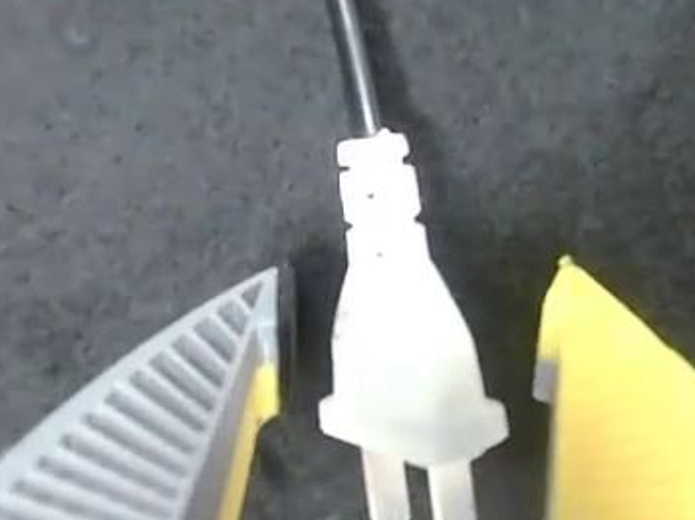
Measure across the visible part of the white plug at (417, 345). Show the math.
Physical size ~ 1.7 cm
Opposite edges: (334, 376), (466, 328)
Size in the image = sqrt((466 - 334)**2 + (376 - 328)**2) = 140 px
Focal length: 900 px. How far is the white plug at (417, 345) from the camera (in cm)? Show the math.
Depth = focal length * physical size / size in the image = 900 * 1.7 / 140 = 10.9 cm
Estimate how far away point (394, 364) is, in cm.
10.6
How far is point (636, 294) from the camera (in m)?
0.116
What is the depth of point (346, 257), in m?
0.120
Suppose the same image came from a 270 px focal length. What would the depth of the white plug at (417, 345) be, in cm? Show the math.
Depth = focal length * physical size / size in the image = 270 * 1.7 / 140 = 3.3 cm
